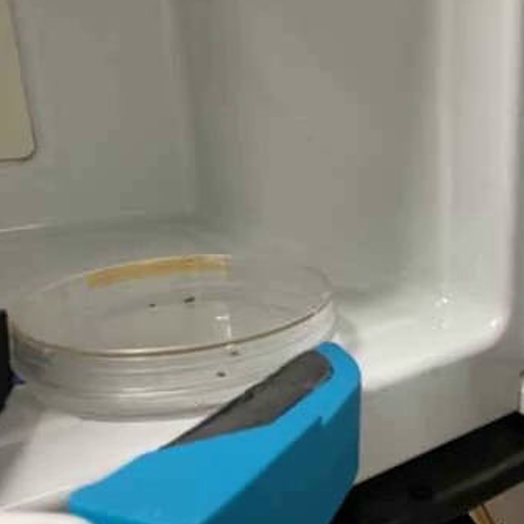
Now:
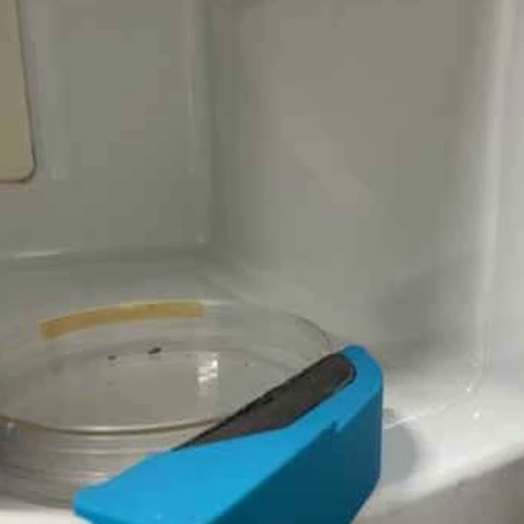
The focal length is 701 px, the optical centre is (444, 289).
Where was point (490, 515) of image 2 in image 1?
[459, 399]
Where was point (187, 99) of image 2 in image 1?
[169, 79]
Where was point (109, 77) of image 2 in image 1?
[98, 62]
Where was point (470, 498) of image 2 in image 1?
[441, 384]
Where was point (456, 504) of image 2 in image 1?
[430, 389]
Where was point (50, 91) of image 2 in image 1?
[45, 77]
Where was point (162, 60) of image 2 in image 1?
[145, 44]
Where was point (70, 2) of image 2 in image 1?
out of view
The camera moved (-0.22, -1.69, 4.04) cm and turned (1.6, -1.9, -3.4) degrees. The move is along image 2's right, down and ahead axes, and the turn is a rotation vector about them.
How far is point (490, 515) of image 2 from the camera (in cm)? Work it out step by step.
Match in image 1: (459, 399)
Lens distortion: small
Without the rotation = (459, 399) rotated by (-1.6, 1.9, 3.4) degrees = (475, 421)
Shift in y = 421 - 515 = -94 px
Pixels from centre = 421 - 289 = 132 px
Depth = (focal length · move down - pixels from centre · move ahead) / shift = (701 · (-1.69) - 132 · 4.04) / (-94) = (-1184.69 - 533.28) / (-94) = -1717.97 / (-94) = 18.3 cm
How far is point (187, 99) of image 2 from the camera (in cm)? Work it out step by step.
Match in image 1: (169, 79)
Lens distortion: small
Without the rotation = (169, 79) rotated by (-1.6, 1.9, 3.4) degrees = (210, 88)
Shift in x = 210 - 187 = 23 px
Pixels from centre = 210 - 444 = -234 px
Depth = (focal length · move right - pixels from centre · move ahead) / shift = (701 · (-0.22) - (-234) · 4.04) / 23 = (-154.22 - (-945.36)) / 23 = 791.14 / 23 = 34.4 cm
